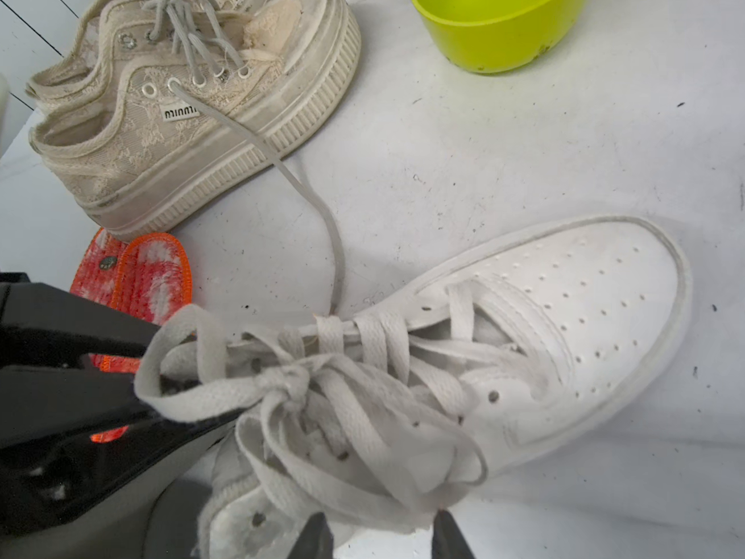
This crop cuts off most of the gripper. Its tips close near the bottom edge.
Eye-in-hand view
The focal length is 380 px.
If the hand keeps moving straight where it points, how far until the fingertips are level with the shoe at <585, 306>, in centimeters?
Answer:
7.2
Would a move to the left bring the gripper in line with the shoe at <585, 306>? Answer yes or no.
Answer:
No.
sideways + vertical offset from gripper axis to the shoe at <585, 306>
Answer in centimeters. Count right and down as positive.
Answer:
7.9, -2.5
